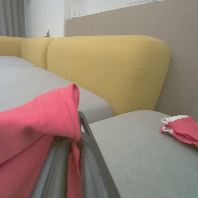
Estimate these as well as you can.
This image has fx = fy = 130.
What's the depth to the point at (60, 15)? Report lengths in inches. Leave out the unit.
65.0
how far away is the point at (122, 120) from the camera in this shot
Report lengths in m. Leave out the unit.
0.489
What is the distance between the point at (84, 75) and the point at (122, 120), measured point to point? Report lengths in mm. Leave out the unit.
548
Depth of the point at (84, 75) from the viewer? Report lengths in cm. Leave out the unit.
94.8
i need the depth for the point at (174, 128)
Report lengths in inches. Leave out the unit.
16.1
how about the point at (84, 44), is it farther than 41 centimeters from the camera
yes
